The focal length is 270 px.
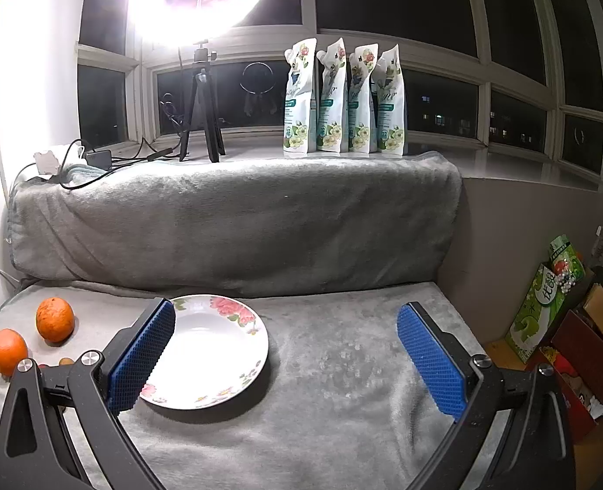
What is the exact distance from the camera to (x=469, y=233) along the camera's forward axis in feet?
1.29

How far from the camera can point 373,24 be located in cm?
81.4

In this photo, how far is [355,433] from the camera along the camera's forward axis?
0.20 m

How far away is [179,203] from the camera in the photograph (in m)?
0.32

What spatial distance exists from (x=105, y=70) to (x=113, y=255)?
825 mm

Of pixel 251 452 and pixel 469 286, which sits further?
pixel 469 286

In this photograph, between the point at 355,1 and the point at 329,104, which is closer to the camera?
the point at 329,104

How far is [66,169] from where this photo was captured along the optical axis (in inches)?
12.26

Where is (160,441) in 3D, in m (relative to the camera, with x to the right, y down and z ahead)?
(-0.130, 0.193, 0.181)

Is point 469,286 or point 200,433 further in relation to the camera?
point 469,286

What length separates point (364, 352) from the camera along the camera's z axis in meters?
0.30

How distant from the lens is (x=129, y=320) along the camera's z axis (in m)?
0.33

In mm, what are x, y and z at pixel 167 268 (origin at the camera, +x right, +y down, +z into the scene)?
(-194, 37, 356)

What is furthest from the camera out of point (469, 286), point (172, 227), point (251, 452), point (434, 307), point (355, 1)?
point (355, 1)

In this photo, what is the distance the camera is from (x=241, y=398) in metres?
0.24

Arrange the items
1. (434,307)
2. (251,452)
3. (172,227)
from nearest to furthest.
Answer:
(251,452), (172,227), (434,307)

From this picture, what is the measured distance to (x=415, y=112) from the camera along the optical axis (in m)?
1.02

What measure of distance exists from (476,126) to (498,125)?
150mm

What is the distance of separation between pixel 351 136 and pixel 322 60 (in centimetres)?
17.7

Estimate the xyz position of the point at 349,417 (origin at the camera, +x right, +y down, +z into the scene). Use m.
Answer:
(0.049, 0.169, 0.222)

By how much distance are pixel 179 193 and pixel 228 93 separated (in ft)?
2.84

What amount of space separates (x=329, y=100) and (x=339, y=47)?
4.34 inches
